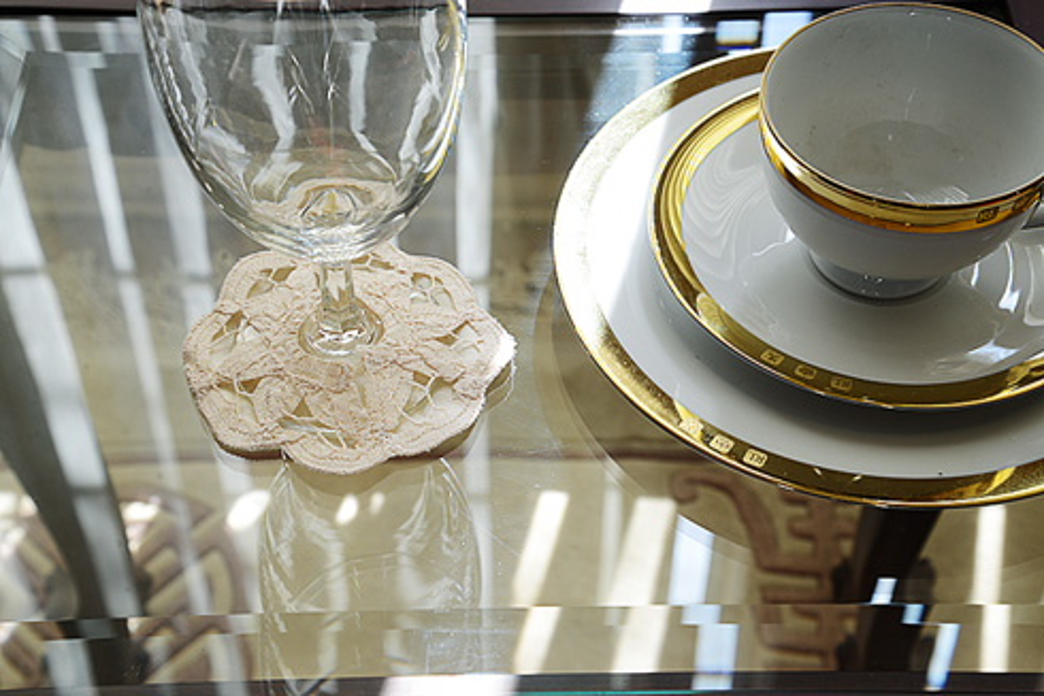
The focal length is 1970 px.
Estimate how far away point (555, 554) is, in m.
0.64
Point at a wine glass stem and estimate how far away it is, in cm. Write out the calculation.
Location: (339, 316)
Edge pixels: (337, 264), (339, 356)
Span in pixels = sqrt((339 - 337)**2 + (356 - 264)**2) = 92 px
Physical span ~ 3.2 cm
Distance from the camera = focal length * physical span / span in pixels = 1970 * 3.2 / 92 = 68.5 cm
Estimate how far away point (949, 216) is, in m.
0.63
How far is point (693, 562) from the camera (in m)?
0.64
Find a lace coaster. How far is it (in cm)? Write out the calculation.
Location: (337, 394)
Edge pixels: (188, 373), (512, 352)
Span in pixels = sqrt((512 - 188)**2 + (373 - 352)**2) = 325 px
Physical span ~ 11.3 cm
Distance from the camera = focal length * physical span / span in pixels = 1970 * 11.3 / 325 = 68.5 cm
